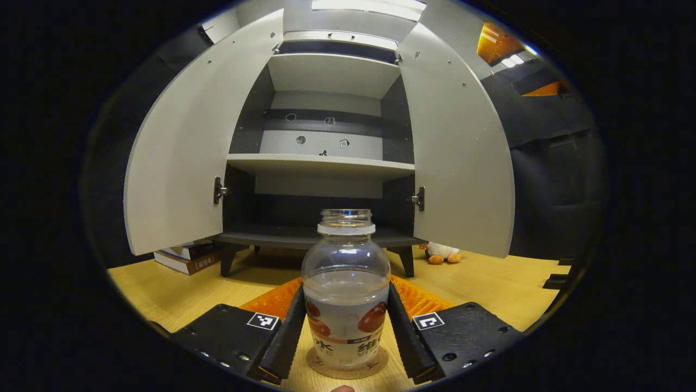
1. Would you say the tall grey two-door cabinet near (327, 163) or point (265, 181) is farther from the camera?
Point (265, 181) sits farther back.
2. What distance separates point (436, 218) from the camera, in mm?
Roughly 314 mm.
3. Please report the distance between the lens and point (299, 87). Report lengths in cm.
The camera is 56 cm from point (299, 87).
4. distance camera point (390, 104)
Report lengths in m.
Its depth is about 0.55 m.
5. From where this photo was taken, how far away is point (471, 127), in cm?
It's roughly 21 cm from the lens.
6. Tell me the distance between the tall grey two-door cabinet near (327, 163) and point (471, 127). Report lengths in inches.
It comes to 12 in.
